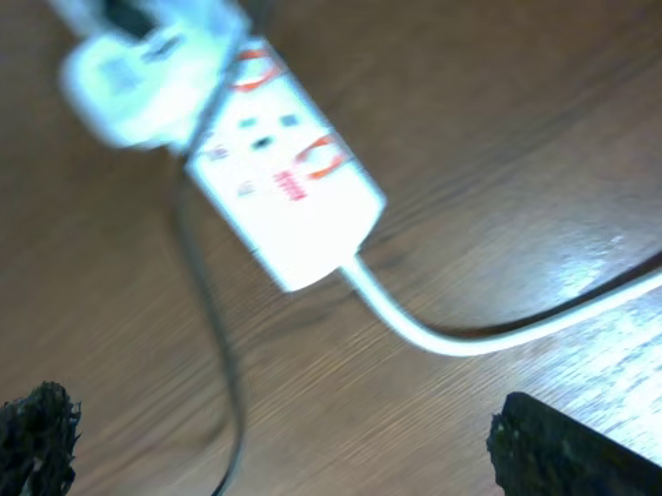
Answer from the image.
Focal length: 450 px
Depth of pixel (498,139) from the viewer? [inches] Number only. 9.9
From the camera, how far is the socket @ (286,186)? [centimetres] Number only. 22.6
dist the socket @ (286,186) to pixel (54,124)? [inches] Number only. 5.8
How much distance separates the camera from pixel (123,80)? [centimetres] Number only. 19.0
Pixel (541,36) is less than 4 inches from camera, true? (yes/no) no
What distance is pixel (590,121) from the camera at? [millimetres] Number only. 252
